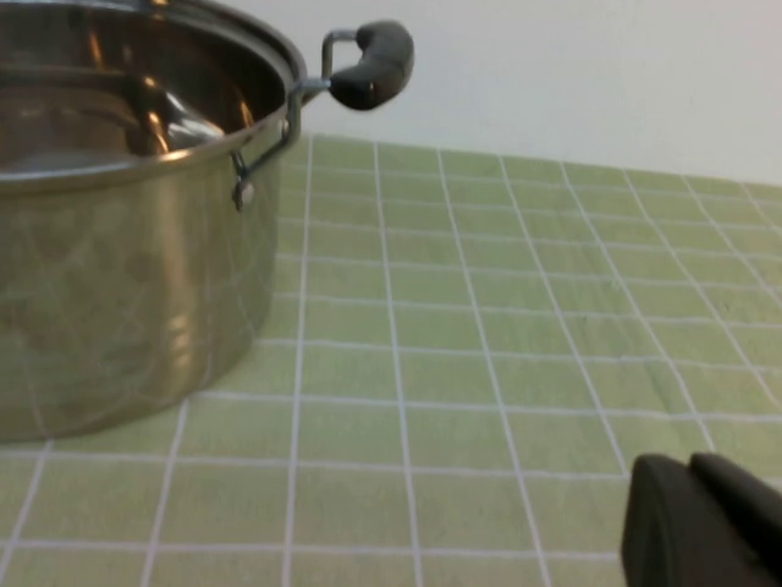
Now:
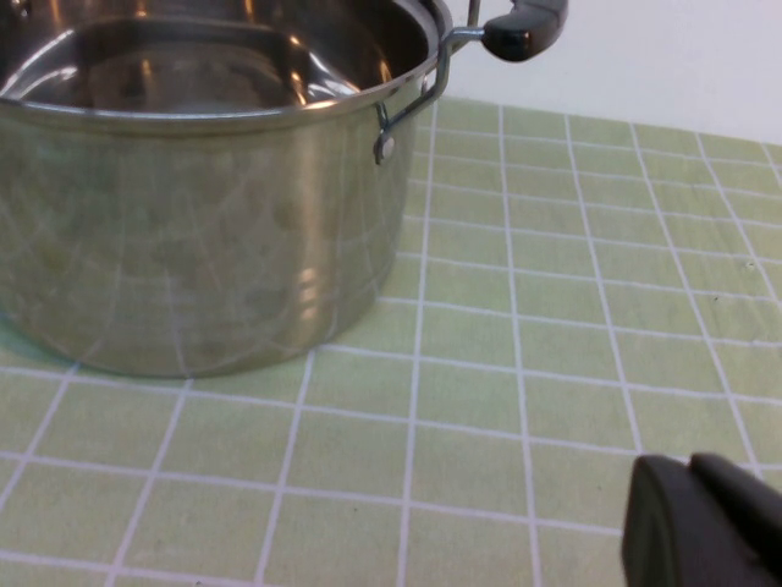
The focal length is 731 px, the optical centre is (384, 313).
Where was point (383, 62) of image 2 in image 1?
[243, 103]
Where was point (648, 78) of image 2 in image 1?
[512, 113]
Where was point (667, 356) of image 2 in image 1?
[541, 377]
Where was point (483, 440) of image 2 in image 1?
[365, 476]
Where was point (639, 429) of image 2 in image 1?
[517, 451]
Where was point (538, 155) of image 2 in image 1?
[413, 190]
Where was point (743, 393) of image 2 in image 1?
[612, 407]
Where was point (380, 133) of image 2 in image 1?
[238, 181]
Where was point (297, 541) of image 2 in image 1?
out of view
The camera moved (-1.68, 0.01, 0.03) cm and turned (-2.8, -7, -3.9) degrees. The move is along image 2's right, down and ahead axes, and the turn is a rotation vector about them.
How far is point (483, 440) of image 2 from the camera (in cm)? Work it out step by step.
In image 1: (365, 476)
Lens distortion: small
Corrected for the turn = (365, 476) rotated by (2.8, 7, 3.9) degrees = (444, 441)
Disparity in x = 444 - 483 = -39 px
Pixels from centre = 444 - 384 = 60 px
Depth = (focal length * move right - pixels from centre * move ahead) / disparity = (731 * (-1.68) - 60 * 0.03) / (-39) = (-1228.08 - 1.8) / (-39) = -1229.88 / (-39) = 31.5 cm
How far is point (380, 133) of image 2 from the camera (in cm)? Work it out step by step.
In image 1: (238, 181)
Lens distortion: small
Corrected for the turn = (238, 181) rotated by (2.8, 7, 3.9) degrees = (338, 140)
Disparity in x = 338 - 380 = -42 px
Pixels from centre = 338 - 384 = -46 px
Depth = (focal length * move right - pixels from centre * move ahead) / disparity = (731 * (-1.68) - (-46) * 0.03) / (-42) = (-1228.08 - (-1.38)) / (-42) = -1226.7 / (-42) = 29.2 cm
